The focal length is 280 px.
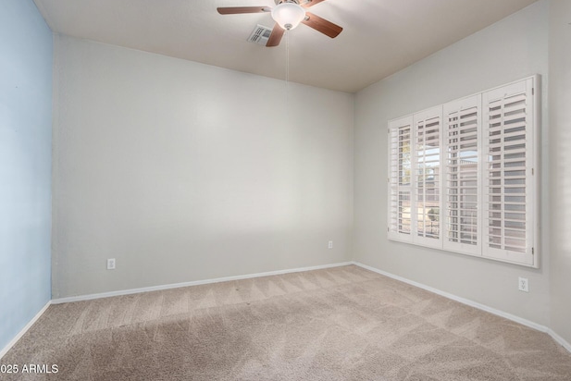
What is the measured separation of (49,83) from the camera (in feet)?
9.27

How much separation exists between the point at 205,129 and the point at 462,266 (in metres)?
3.39

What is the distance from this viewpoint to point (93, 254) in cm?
306

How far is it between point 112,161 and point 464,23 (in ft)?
12.9

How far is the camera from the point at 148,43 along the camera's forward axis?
122 inches

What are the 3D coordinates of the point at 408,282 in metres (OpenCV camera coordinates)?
(1.58, 1.18, 3.58)

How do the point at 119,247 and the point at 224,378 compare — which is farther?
the point at 119,247

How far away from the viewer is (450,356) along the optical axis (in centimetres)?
200

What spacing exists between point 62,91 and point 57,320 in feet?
7.43

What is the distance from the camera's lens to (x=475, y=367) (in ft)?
6.15

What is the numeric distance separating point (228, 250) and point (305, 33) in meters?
2.73

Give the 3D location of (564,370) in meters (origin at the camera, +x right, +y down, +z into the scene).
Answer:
(1.84, 1.19, 1.83)

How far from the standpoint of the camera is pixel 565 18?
212 cm

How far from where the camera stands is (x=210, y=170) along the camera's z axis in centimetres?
363

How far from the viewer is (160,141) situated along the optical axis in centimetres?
337

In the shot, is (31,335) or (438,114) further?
(438,114)

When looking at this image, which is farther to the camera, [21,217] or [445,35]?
[445,35]

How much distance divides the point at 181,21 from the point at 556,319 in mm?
4167

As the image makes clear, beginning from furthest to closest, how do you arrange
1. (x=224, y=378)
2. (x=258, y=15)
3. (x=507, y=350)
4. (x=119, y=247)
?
(x=119, y=247) → (x=258, y=15) → (x=507, y=350) → (x=224, y=378)

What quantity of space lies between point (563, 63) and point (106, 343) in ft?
13.6

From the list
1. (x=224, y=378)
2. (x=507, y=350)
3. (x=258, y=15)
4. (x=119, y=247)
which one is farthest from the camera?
(x=119, y=247)

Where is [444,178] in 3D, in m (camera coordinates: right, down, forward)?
(1.78, -0.13, 3.11)

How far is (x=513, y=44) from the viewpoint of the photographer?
2549 mm
